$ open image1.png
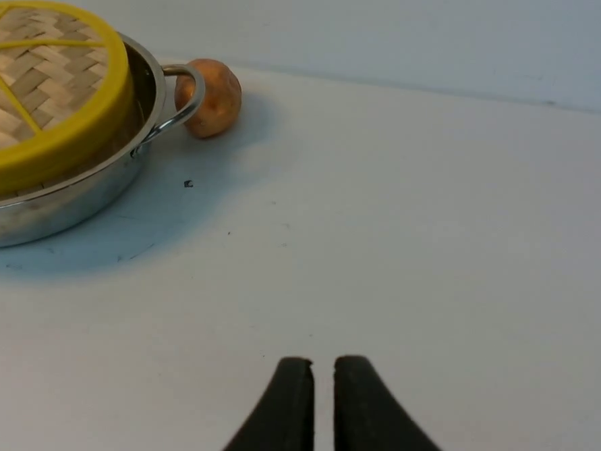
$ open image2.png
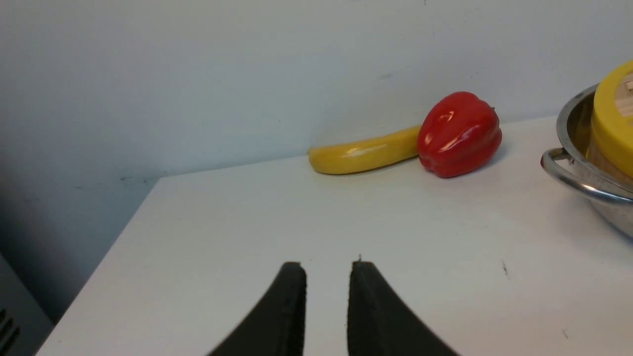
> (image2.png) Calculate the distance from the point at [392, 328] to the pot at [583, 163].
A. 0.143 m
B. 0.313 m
B
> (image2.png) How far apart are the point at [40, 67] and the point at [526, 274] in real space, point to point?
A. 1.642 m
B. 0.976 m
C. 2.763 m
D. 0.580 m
D
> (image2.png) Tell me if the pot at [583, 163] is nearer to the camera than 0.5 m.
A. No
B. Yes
B
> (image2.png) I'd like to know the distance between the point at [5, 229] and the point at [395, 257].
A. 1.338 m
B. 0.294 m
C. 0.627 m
C
